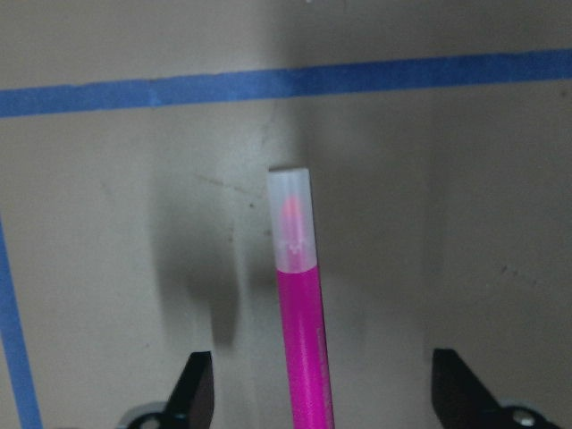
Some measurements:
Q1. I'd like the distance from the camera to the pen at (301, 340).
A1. I'd say 15.5 centimeters.

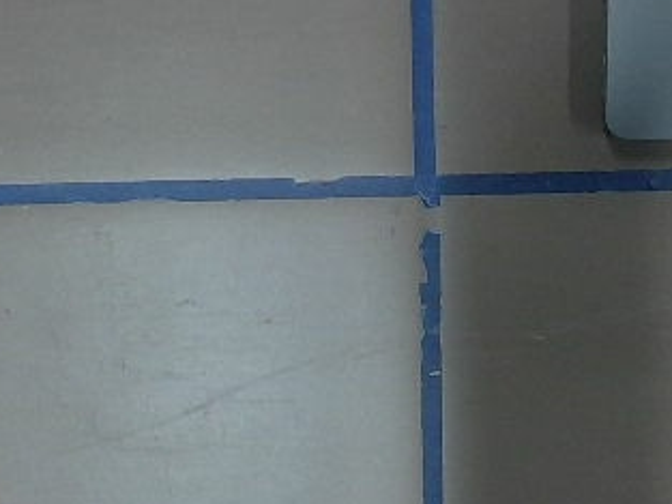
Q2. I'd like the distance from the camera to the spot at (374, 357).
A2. I'd say 48.3 centimeters.

